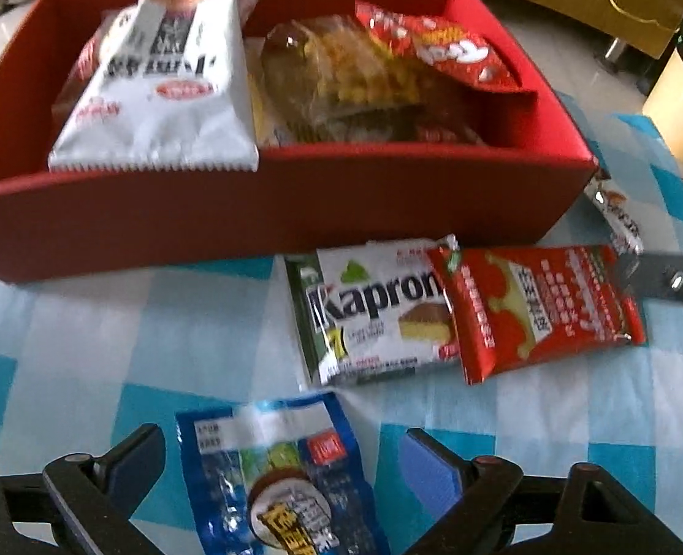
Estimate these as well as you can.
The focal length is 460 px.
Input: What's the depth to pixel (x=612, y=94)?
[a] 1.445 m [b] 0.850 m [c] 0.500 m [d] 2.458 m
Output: [b]
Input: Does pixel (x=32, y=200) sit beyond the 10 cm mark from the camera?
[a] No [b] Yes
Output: [b]
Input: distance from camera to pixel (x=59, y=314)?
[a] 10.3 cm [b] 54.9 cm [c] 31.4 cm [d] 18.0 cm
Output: [d]
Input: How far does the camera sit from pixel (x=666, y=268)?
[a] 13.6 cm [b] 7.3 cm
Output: [a]
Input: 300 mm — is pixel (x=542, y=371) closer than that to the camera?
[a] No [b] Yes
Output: [b]
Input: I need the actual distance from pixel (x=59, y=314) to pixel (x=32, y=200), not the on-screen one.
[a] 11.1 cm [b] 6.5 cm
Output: [b]
